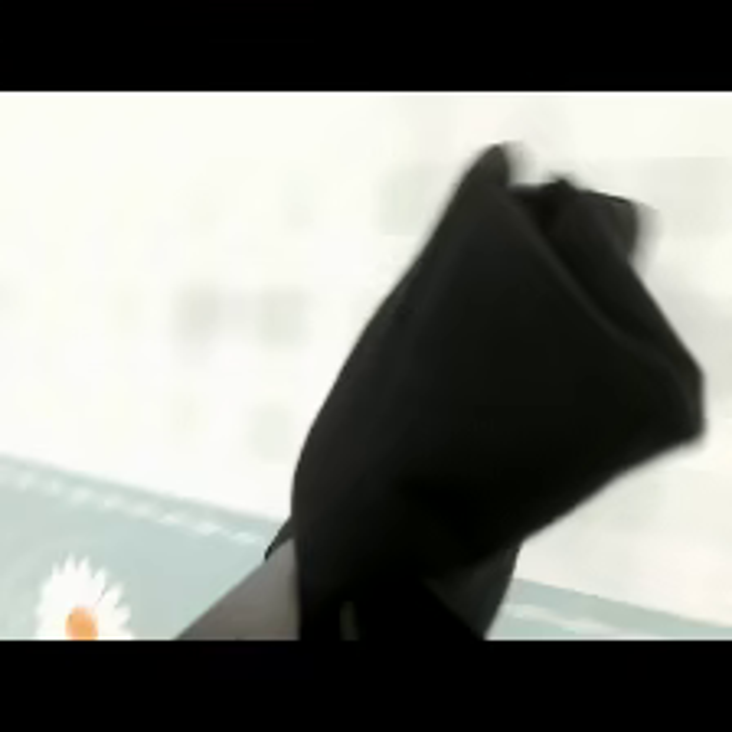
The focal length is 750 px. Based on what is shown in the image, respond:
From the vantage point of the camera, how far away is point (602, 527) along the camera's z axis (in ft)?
1.402

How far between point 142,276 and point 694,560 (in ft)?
1.431

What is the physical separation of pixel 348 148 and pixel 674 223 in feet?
0.687

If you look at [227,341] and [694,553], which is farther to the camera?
[227,341]

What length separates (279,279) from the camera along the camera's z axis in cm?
53.2

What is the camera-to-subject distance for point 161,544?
0.603 m

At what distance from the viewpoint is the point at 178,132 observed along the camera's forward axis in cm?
57.2

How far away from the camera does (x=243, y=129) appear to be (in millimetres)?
540

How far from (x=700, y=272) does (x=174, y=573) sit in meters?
0.426

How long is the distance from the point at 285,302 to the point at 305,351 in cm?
3.8

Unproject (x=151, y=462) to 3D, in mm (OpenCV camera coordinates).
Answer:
(-134, 45, 605)

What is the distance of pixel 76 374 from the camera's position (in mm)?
644

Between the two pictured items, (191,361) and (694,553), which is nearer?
(694,553)

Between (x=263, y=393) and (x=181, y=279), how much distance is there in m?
0.116

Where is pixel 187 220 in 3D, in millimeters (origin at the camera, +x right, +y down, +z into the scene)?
(-99, -142, 572)

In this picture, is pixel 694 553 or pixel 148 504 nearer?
pixel 694 553

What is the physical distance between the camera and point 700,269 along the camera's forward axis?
39.1 centimetres

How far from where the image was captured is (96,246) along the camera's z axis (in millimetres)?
623

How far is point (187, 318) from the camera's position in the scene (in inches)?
22.71

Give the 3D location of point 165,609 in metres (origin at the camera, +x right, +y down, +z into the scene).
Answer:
(-0.123, 0.164, 0.604)

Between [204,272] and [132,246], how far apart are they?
78 mm
